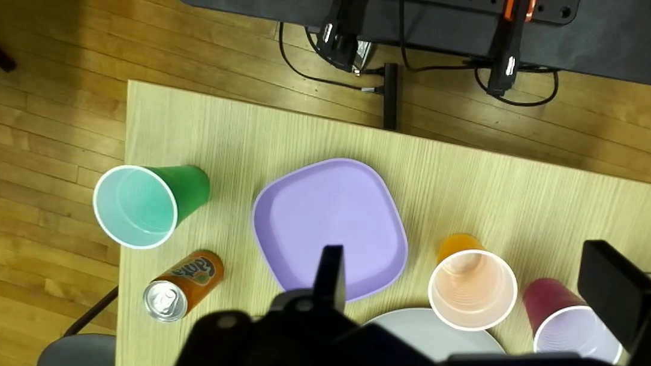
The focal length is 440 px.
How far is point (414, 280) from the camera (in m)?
0.593
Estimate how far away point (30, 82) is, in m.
1.288
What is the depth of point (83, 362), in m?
0.915
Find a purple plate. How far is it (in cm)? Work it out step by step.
Pixel: (328, 221)
Opposite edges: (301, 167), (360, 299)
Size in pixels = √((360 - 301)² + (299 - 167)²) = 145 px
Physical size ≈ 19.0 cm
Depth = focal length · physical size / size in pixels = 440 · 19.0 / 145 = 57.7 cm
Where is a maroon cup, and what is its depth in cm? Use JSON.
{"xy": [549, 302], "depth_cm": 50.4}
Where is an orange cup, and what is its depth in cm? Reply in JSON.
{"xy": [472, 294], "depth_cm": 53.3}
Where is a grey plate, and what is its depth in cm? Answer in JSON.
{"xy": [436, 330], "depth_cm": 60.4}
